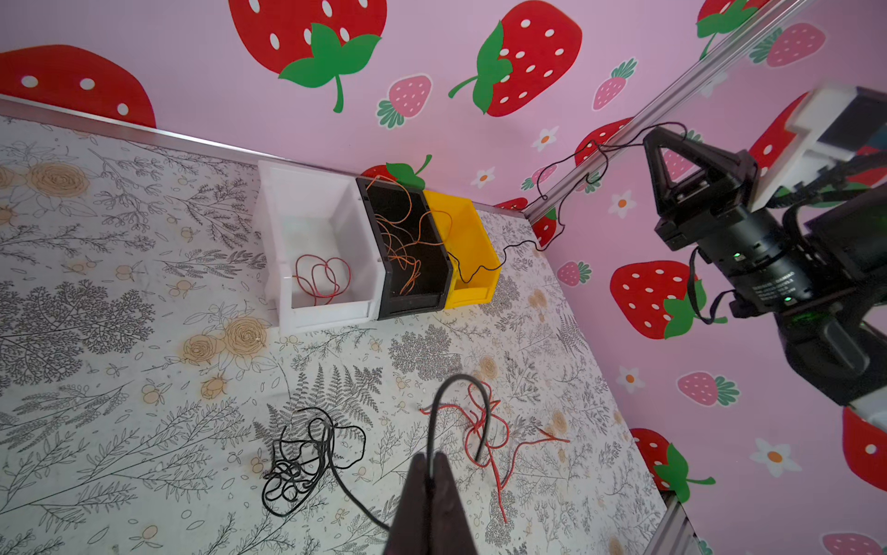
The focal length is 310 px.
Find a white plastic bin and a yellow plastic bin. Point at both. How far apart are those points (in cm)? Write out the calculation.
White plastic bin: at (312, 218), depth ~ 45.3 cm
Yellow plastic bin: at (466, 241), depth ~ 59.2 cm
Offset in the image plane ~ 24.1 cm
Depth offset = 59.2 - 45.3 = 13.9 cm
Straight-line distance = sqrt(offset in the image plane**2 + depth offset**2) = sqrt(24.1**2 + 13.9**2) = 27.8 cm
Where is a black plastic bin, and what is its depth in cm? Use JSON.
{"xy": [386, 201], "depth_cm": 48.0}
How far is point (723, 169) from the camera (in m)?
0.28
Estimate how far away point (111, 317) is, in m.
0.28
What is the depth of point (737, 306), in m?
0.33
